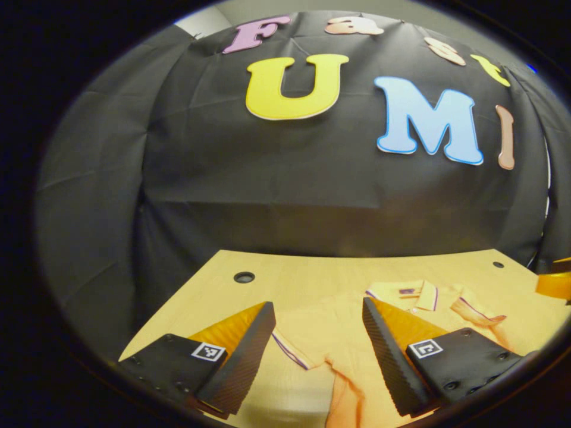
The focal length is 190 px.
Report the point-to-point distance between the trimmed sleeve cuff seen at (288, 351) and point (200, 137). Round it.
75 centimetres
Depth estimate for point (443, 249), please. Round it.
51 centimetres
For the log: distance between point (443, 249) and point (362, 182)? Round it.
43 centimetres
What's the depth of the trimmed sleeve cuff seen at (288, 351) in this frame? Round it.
24 centimetres
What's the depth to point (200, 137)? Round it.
60 centimetres
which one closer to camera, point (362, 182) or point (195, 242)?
Point (362, 182)
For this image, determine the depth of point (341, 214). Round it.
54 centimetres
